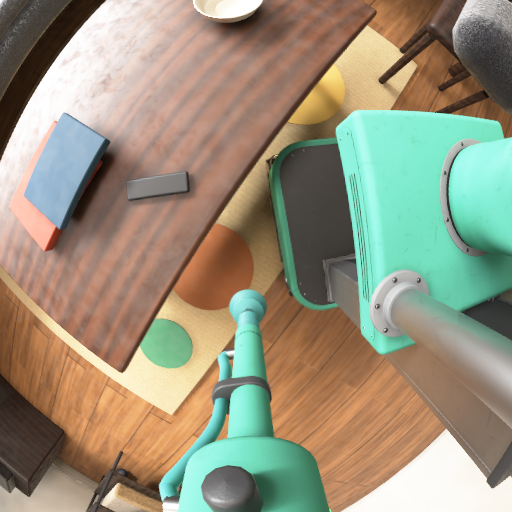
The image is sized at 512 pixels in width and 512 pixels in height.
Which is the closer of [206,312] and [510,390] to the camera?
[510,390]

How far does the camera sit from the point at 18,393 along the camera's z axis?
1152 millimetres

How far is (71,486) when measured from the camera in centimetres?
115.6

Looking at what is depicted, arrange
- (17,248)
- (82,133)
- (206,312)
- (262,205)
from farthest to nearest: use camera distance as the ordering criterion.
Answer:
(206,312)
(262,205)
(17,248)
(82,133)

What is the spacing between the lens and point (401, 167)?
0.267 m

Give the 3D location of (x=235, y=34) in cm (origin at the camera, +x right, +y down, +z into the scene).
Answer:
(-4.7, -50.8, 44.7)

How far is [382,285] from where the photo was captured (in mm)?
283

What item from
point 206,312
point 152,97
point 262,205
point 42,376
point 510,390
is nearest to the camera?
point 510,390

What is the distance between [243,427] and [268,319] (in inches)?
40.83

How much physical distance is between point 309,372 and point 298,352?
0.441 ft

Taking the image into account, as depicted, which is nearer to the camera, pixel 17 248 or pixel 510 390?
pixel 510 390

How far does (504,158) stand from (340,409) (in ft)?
4.614

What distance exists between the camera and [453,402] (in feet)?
0.734

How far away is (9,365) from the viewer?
3.703 feet

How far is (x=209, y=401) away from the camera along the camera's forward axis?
1165 millimetres

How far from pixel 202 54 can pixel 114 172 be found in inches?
13.04

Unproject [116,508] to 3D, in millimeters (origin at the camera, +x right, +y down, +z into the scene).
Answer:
(-942, 1705, 980)

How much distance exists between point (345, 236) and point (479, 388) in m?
0.684

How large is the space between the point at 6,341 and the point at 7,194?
1.350m

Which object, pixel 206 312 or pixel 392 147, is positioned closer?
pixel 392 147

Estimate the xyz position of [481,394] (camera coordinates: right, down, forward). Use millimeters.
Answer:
(165, 102, 121)

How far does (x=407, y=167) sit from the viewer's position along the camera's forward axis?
0.875 feet

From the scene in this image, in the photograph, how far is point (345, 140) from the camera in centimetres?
29.7
